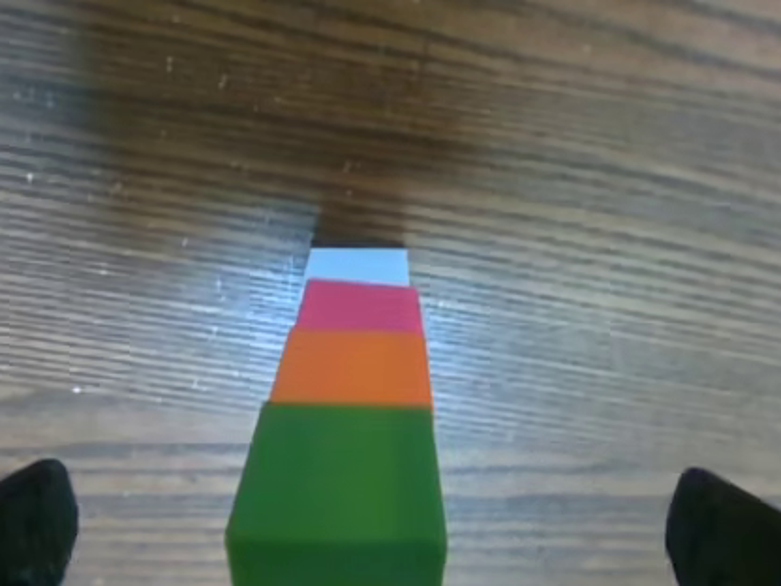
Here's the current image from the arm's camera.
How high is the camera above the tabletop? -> 15.5 centimetres
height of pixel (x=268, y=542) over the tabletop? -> 10.3 centimetres
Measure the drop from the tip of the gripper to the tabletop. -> 7.8 centimetres
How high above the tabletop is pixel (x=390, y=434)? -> 8.3 centimetres
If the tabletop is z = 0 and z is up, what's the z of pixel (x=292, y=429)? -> 8.3 centimetres
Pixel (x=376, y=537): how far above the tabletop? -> 10.2 centimetres
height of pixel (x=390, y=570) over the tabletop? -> 10.3 centimetres
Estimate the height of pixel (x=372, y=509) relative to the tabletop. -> 9.8 centimetres
